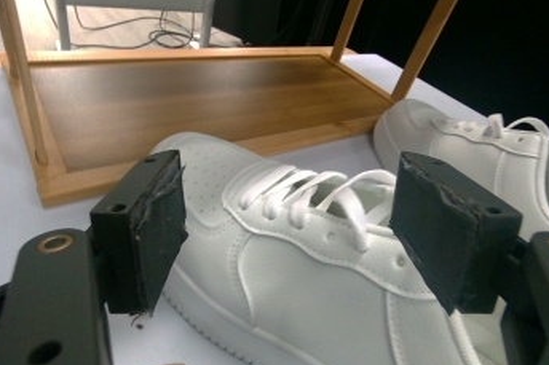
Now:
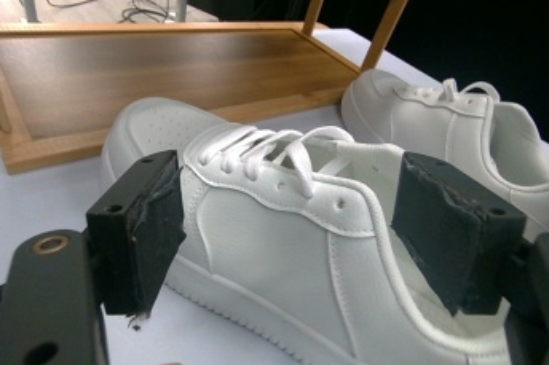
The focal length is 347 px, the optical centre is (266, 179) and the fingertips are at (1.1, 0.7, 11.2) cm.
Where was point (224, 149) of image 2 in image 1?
[264, 191]
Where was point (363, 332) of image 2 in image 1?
out of view
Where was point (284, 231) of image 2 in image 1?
[335, 287]
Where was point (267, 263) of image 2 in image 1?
[314, 319]
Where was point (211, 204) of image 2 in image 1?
[253, 253]
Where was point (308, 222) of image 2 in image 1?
[363, 279]
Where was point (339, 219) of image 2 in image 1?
[399, 278]
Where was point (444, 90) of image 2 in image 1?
[489, 125]
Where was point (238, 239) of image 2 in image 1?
[283, 291]
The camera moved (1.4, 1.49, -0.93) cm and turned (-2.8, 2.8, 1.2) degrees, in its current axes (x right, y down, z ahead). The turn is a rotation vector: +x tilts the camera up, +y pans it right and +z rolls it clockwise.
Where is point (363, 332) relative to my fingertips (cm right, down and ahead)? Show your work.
Same point in image 1: out of view, so can't triangulate
Depth by eye ≈ 15.1 cm
Right of the camera = (x − centre x) × depth ÷ focal length = (363 − 266) × 15.1 ÷ 347 = 4.2 cm
Down from the camera = (y − centre y) × depth ÷ focal length = (332 − 179) × 15.1 ÷ 347 = 6.7 cm
From the fingertips = (right, down, depth) − fingertips = (4.2, 6.7, 15.1) − (1.1, 0.7, 11.2) = (3.1, 6.0, 3.9) cm
Between the fingers? no
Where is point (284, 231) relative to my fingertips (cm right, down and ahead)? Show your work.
Same point in image 1: (335, 287)
Lens distortion: small
Without the rotation = (335, 287) rotated by (2.8, -2.8, -1.2) degrees = (319, 267)
Disparity in y = 267 − 231 = 36 px
Pixels from centre = 267 − 179 = 88 px
Depth = (focal length × move down − pixels from centre × move ahead) ÷ disparity = (347 × 1.49 − 88 × (-0.93)) ÷ 36 = (517.03 − (-81.84)) ÷ 36 = 598.87 ÷ 36 = 16.6 cm
Right of the camera = (x − centre x) × depth ÷ focal length = (284 − 266) × 16.6 ÷ 347 = 0.9 cm
Down from the camera = (y − centre y) × depth ÷ focal length = (231 − 179) × 16.6 ÷ 347 = 2.5 cm
From the fingertips = (right, down, depth) − fingertips = (0.9, 2.5, 16.6) − (1.1, 0.7, 11.2) = (-0.2, 1.8, 5.4) cm
Between the fingers? no
